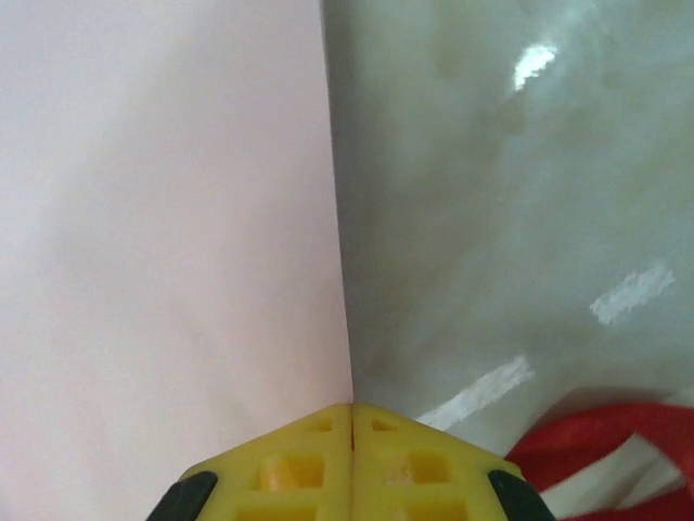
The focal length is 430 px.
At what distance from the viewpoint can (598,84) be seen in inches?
3.17

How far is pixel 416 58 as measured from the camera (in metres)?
0.085

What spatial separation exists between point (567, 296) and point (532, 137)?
3.7cm

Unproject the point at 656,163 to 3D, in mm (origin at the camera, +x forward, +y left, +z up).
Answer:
(83, -61, 20)

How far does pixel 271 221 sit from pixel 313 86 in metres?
0.032

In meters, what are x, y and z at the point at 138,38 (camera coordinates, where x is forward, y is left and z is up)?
(0.093, 0.046, 0.050)

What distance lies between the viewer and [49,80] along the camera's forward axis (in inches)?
3.94

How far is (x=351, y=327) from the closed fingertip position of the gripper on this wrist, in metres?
0.025

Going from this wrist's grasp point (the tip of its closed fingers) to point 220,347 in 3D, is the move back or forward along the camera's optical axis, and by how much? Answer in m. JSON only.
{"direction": "forward", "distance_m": 0.023}

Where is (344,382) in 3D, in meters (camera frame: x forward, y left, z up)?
(0.114, 0.001, -0.031)

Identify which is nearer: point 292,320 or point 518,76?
point 518,76

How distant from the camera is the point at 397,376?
111 mm

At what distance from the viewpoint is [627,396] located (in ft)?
0.333

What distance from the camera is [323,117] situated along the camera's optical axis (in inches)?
3.63

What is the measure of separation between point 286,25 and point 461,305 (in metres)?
0.072

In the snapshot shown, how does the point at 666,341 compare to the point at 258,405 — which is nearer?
the point at 666,341

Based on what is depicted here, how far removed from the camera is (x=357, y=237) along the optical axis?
0.100 meters

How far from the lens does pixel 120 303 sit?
0.390 ft

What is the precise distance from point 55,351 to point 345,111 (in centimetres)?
11.5

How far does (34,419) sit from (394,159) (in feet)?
0.487

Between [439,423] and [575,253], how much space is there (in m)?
0.056

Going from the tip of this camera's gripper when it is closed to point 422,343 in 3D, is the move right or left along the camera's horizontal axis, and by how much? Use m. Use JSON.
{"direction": "right", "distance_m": 0.018}

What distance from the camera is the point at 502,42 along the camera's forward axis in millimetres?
81

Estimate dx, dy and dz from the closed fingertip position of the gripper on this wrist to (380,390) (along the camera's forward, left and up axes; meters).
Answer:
(0.020, -0.008, 0.002)
